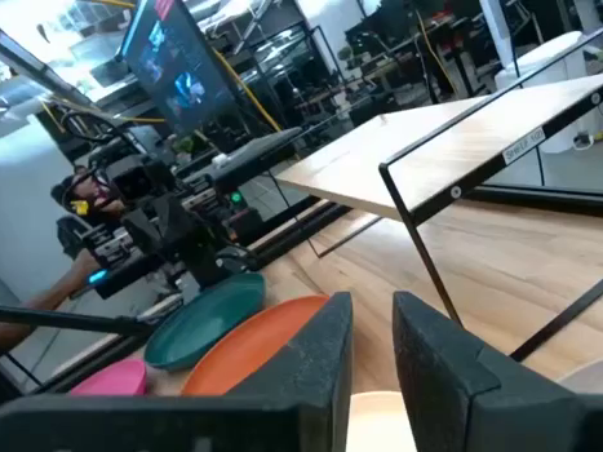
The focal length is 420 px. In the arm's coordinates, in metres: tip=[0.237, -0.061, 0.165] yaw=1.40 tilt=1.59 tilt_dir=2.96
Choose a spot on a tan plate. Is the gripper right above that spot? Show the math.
Tan plate: at (381, 439)
Where the gripper would land: below the image
Error right in the image ≈ -0.066 m
Error up in the image ≈ 0.138 m
Image right, in the arm's axes = (cos(yaw), sin(yaw)) = (cos(1.40), sin(1.40)) = (0.170, 0.985)
Image up, in the arm's axes = (-sin(yaw), cos(yaw)) = (-0.985, 0.170)
Move = error right * image right + error up * image up = -0.066 * (0.170, 0.985) + 0.138 * (-0.985, 0.170) = (-0.147, -0.042) m
Target = tip + move = (0.237, -0.061) + (-0.147, -0.042) = (0.090, -0.103) m
Distance to move = sqrt((-0.147)^2 + (-0.042)^2) = 0.153 m
Lined up (within 0.02 m)? 0.153 >= 0.02, so no
